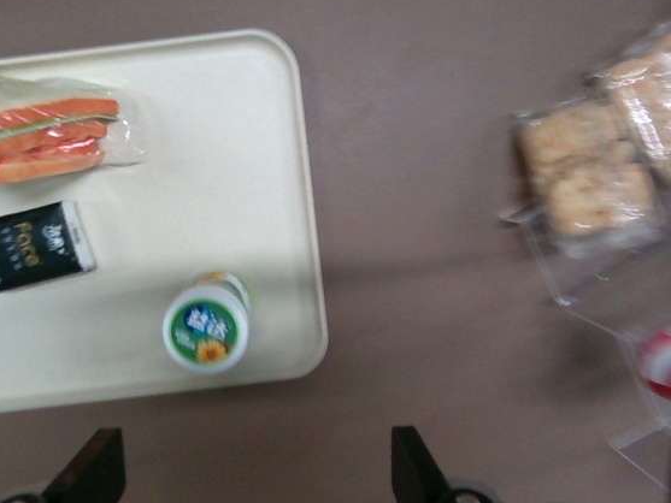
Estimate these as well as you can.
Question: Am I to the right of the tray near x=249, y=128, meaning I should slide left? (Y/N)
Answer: Y.

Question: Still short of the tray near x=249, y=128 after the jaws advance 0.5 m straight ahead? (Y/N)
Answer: N.

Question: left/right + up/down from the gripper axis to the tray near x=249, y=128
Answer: Left 0.023 m, up 0.137 m.

